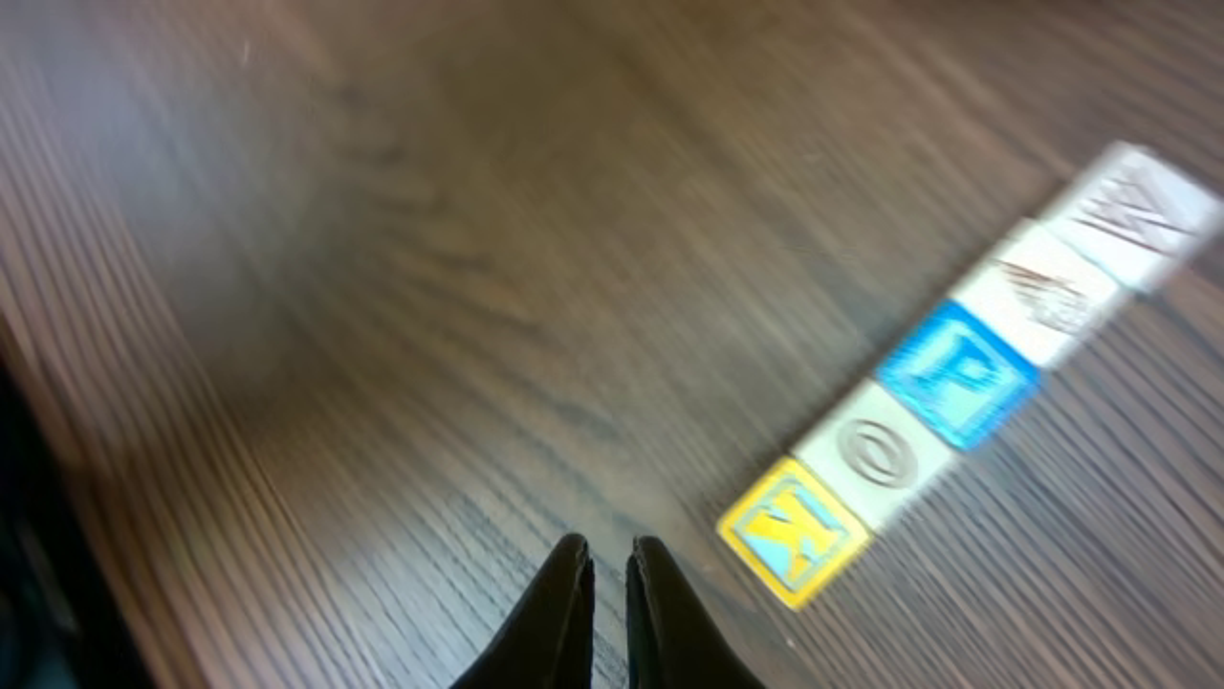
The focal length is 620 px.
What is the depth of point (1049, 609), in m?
0.175
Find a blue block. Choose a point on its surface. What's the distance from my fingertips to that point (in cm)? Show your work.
Where the fingertips would meet: pixel (605, 569), depth ≈ 9.5 cm
Blue block: pixel (959, 376), depth ≈ 16.7 cm
Ahead = object depth - fingertip depth = 16.7 - 9.5 = 7.2 cm
Right of the fingertips ≈ 9.6 cm
Down from the fingertips ≈ -2.5 cm
Straight-line distance = sqrt(ahead^2 + right^2 + down^2) = sqrt(7.2^2 + 9.6^2 + (-2.5)^2) = 12.3 cm
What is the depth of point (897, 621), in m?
0.184
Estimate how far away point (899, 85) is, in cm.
20.6
